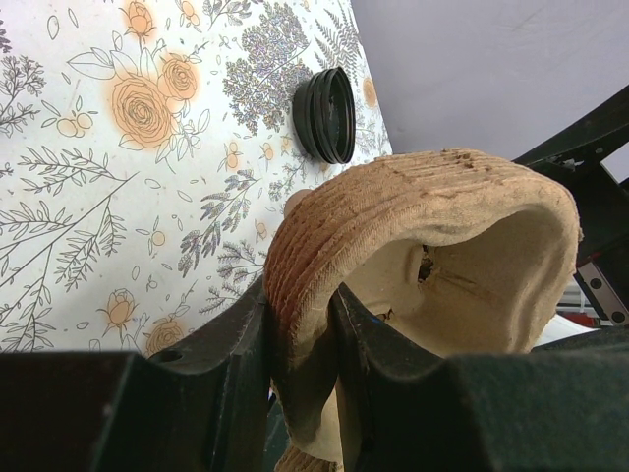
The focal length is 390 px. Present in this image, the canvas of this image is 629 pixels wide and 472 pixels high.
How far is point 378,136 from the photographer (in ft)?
1.784

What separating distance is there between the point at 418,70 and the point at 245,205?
0.383 m

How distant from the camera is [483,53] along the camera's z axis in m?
0.503

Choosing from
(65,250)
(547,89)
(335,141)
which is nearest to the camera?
(65,250)

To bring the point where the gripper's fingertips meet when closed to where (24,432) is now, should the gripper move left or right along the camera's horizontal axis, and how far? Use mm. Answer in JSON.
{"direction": "left", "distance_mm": 20}

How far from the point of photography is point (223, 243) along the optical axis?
0.930 ft

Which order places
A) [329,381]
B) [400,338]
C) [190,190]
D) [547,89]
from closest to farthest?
[400,338] < [329,381] < [190,190] < [547,89]

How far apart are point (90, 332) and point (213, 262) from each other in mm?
94

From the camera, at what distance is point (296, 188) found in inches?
14.40

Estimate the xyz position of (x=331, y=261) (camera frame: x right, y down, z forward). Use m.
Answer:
(0.006, 0.005, 0.094)

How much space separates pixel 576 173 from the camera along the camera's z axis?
0.205 metres

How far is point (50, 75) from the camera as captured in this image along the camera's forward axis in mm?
189

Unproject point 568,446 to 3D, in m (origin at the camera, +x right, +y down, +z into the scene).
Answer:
(0.020, 0.016, 0.029)

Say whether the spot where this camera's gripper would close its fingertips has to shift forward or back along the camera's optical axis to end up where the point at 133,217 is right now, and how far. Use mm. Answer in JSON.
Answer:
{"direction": "forward", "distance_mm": 74}

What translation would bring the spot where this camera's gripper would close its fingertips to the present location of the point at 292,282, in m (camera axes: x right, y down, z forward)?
(-0.002, -0.007, -0.048)

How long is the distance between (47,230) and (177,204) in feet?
0.261

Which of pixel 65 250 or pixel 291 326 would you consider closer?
pixel 291 326

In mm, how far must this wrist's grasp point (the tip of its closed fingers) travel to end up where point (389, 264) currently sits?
40

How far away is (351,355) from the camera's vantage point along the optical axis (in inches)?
3.16

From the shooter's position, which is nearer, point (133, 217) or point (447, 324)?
point (447, 324)

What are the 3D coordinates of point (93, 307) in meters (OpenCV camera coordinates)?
(-0.113, 0.036, 0.202)

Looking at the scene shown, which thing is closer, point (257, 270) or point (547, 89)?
point (257, 270)

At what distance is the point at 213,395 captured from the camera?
52 mm

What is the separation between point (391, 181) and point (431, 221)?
0.62 inches

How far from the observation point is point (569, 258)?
128mm

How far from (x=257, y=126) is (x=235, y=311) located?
24.5cm

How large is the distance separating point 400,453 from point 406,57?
58.0 centimetres
